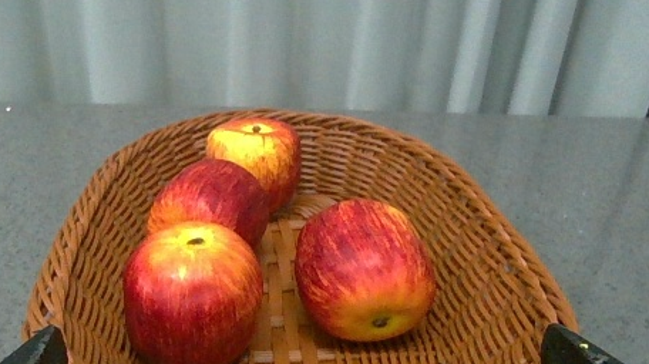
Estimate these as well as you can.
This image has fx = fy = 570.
[request] How much is the width of the red apple at column 365, row 277?
A. 0.096 m
B. 0.066 m
[reply] B
[request] What's the depth of the red apple at column 365, row 277 in this frame?
A. 0.550 m
B. 0.789 m
C. 0.383 m
D. 0.267 m
[reply] D
